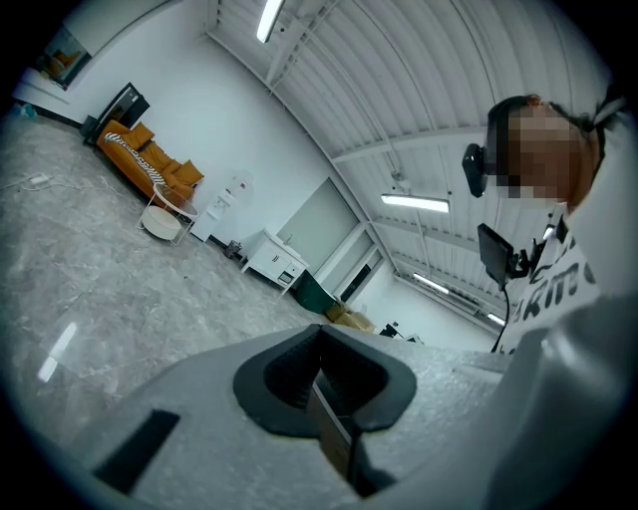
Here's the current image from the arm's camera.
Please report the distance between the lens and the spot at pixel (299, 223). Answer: 320 cm
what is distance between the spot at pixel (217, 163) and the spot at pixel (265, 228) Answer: 146 cm
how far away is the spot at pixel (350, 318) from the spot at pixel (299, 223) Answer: 251 cm
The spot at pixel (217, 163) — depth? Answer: 206 cm
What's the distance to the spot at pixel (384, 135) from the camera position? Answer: 169 cm
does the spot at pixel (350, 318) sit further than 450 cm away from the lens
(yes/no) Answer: no
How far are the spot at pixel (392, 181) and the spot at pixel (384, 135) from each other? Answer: 95 cm
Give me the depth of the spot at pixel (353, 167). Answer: 289 cm
